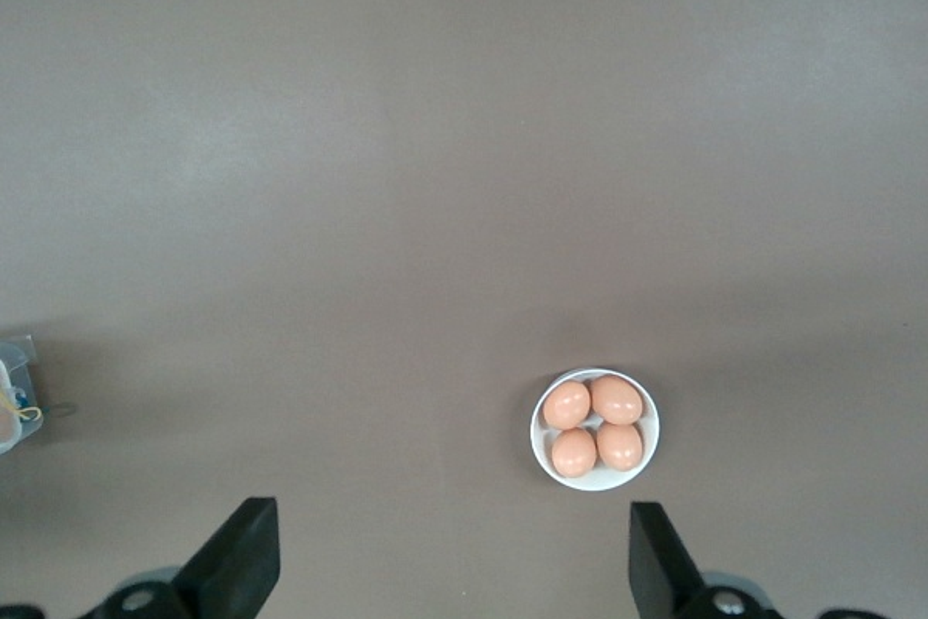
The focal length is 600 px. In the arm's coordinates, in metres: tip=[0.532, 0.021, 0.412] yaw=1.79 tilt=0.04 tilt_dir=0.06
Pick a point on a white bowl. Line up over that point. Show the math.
White bowl: pixel (596, 427)
Spot straight below the gripper: (485, 293)
Gap right in the image ≈ 0.103 m
Gap up in the image ≈ -0.127 m
Image right, in the arm's axes = (cos(yaw), sin(yaw)) = (cos(1.79), sin(1.79)) = (-0.217, 0.976)
Image up, in the arm's axes = (-sin(yaw), cos(yaw)) = (-0.976, -0.217)
Move = gap right * image right + gap up * image up = 0.103 * (-0.217, 0.976) + (-0.127) * (-0.976, -0.217) = (0.102, 0.128) m
New position = tip + move = (0.532, 0.021) + (0.102, 0.128) = (0.634, 0.149) m
Distance to move = sqrt(0.102^2 + 0.128^2) = 0.164 m
Lined up already (within 0.02 m)? 0.164 >= 0.02, so no
